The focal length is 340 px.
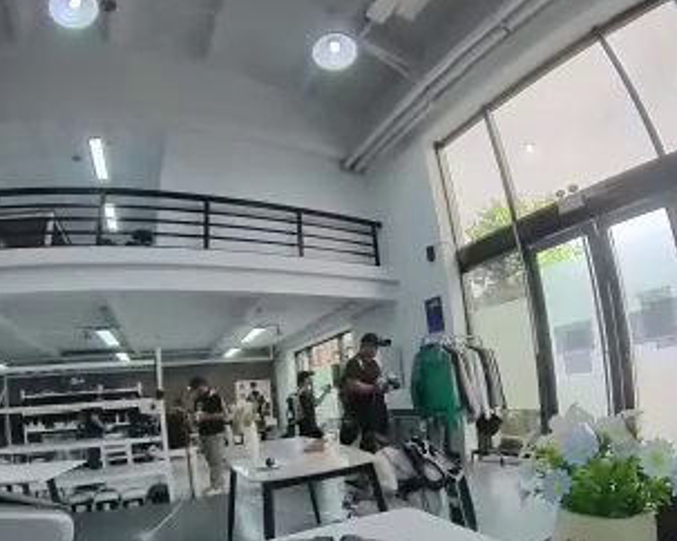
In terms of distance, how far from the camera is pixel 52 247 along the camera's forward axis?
3.34m

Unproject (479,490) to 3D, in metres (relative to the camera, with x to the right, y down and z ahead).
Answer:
(1.351, 1.975, 2.536)

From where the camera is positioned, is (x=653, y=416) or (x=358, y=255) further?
(x=358, y=255)

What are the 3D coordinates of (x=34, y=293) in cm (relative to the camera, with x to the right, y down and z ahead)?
(-313.5, 3.0, 287.5)

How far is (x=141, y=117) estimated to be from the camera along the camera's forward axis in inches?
172.35

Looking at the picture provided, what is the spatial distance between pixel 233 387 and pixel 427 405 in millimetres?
3399

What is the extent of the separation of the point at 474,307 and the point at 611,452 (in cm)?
415.0

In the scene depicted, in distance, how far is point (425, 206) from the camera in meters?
4.73

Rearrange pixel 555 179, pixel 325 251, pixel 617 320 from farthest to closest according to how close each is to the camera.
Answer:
1. pixel 325 251
2. pixel 555 179
3. pixel 617 320

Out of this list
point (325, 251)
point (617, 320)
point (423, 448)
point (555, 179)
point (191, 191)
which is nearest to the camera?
point (423, 448)

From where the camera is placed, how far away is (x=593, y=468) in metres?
0.24

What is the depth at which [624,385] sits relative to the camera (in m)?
2.37

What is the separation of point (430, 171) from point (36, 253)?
15.928ft

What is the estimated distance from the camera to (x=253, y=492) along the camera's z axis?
122.05 inches

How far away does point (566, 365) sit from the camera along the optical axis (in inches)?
115.26

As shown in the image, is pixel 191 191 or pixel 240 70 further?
pixel 240 70

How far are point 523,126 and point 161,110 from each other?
462.4 cm

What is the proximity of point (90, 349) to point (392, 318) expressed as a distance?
5078 mm

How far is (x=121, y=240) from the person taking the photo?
3.96m

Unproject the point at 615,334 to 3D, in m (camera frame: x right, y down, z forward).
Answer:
(2.524, 0.420, 2.551)

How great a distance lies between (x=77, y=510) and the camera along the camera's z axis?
240.8cm

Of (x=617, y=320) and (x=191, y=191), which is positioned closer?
(x=617, y=320)

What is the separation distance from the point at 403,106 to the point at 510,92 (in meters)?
1.41
